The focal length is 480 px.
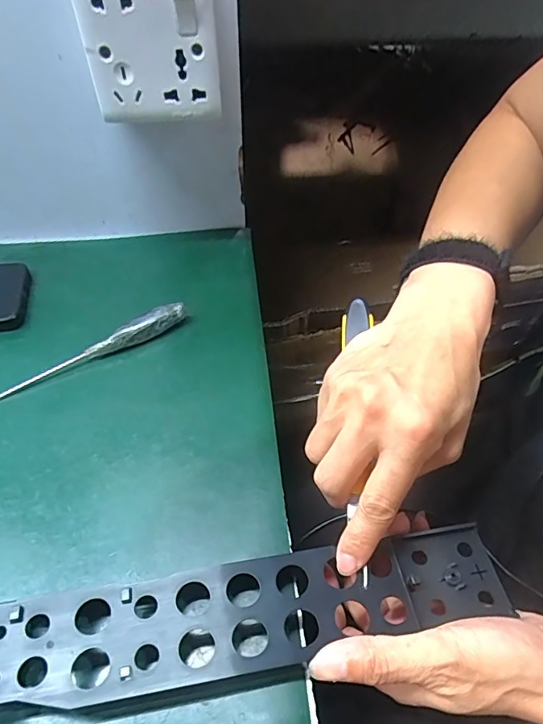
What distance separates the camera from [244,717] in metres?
0.22

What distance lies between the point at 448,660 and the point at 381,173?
1041 mm

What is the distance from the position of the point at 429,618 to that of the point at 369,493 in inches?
2.96

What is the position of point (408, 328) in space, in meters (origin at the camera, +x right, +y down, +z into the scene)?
(0.075, -0.017, 0.265)

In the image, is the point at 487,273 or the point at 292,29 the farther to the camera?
the point at 292,29

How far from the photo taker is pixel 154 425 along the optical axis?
341 mm

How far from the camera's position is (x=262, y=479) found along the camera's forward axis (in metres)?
0.31

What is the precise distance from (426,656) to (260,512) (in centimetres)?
12.6

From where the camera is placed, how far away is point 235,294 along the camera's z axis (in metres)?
0.44

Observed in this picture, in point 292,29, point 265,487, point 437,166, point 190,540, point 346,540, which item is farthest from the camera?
point 437,166

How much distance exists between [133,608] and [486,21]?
63.0 cm

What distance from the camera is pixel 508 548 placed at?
1.175 ft

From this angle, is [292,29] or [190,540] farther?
[292,29]

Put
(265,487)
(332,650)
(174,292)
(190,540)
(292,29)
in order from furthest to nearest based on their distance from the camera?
(292,29)
(174,292)
(265,487)
(190,540)
(332,650)

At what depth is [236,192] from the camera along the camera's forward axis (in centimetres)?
47.7

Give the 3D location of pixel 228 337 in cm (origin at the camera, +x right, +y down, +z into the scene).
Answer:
(-3.6, -1.8, 40.6)

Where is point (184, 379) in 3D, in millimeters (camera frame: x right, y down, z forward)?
(-67, 16, 374)

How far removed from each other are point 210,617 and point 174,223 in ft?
1.23

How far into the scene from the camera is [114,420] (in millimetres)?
342

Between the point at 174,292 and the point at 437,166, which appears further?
the point at 437,166

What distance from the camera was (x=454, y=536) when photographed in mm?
269

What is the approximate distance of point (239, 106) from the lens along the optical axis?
42.0 centimetres

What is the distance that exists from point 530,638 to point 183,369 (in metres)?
0.28
